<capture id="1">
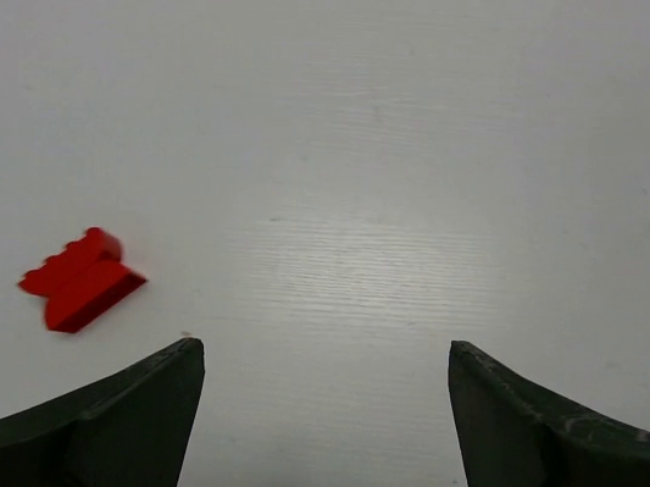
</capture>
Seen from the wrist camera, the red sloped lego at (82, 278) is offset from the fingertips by one hundred sixty-two millimetres left.
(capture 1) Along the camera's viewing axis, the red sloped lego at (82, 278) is three hundred five millimetres out.
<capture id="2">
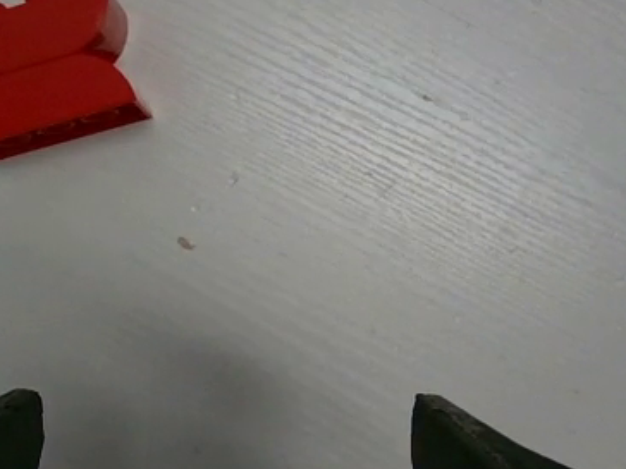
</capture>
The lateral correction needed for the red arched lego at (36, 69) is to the left.
